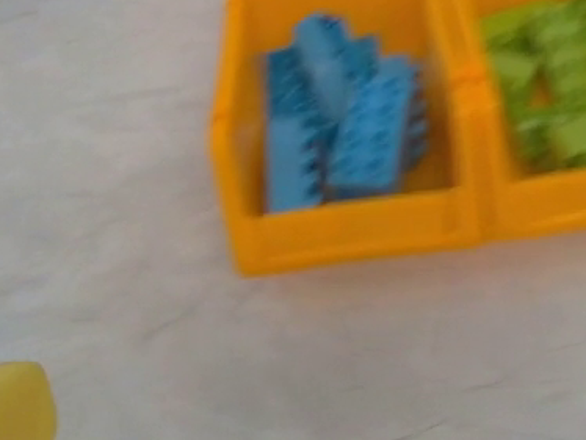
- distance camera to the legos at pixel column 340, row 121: 33.8 centimetres
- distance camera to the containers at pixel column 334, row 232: 28.7 centimetres
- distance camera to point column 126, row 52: 46.1 centimetres
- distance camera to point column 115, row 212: 37.3 centimetres
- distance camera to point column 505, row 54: 33.9 centimetres
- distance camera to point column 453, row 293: 30.1 centimetres
